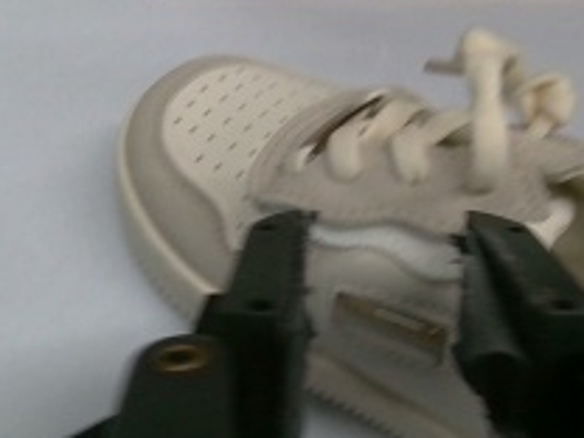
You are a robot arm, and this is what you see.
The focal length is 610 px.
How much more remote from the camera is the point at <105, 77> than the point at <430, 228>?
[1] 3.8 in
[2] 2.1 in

1

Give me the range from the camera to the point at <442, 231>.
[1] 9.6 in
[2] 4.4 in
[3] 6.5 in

2

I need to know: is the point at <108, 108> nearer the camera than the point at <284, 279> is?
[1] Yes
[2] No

2

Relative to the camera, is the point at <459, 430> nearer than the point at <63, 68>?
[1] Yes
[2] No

1

